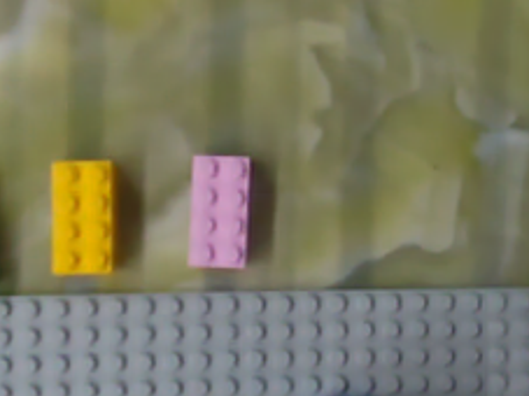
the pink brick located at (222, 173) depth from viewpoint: 0.298 m.
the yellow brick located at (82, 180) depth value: 0.294 m.
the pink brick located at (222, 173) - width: 0.016 m.
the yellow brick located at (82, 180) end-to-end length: 0.031 m.
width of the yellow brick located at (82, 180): 0.016 m.
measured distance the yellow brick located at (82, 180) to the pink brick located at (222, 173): 0.038 m.
